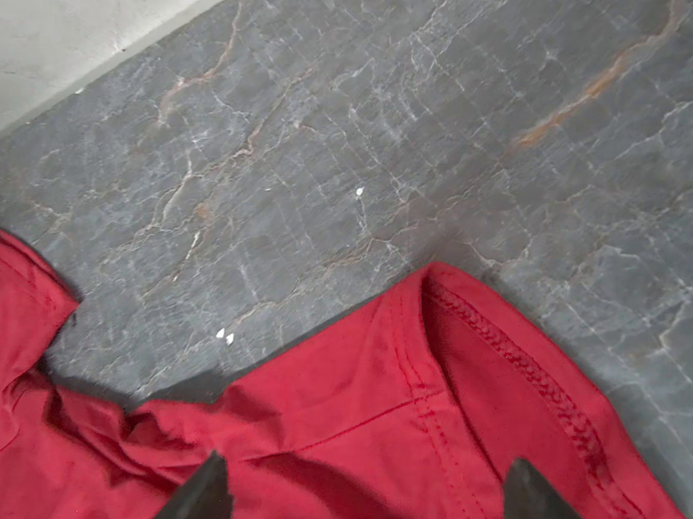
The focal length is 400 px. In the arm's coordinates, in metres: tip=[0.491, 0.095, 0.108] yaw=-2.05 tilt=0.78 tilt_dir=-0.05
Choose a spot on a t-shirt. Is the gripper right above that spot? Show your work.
T-shirt: pixel (370, 435)
Going straight down, the gripper lands at: (445, 413)
Gap right in the picture ≈ -0.035 m
Gap up in the picture ≈ -0.011 m
Picture right, in the arm's axes = (cos(yaw), sin(yaw)) = (cos(-2.05), sin(-2.05)) = (-0.461, -0.887)
Picture up, in the arm's axes = (-sin(yaw), cos(yaw)) = (0.887, -0.461)
Move = gap right × picture right + gap up × picture up = -0.035 × (-0.461, -0.887) + (-0.011) × (0.887, -0.461) = (0.006, 0.036) m
Goal = tip + move = (0.491, 0.095) + (0.006, 0.036) = (0.497, 0.131) m
Length of the move = √(0.006² + 0.036²) = 0.036 m
Lined up (within 0.02 m)? 0.036 ≥ 0.02, so no
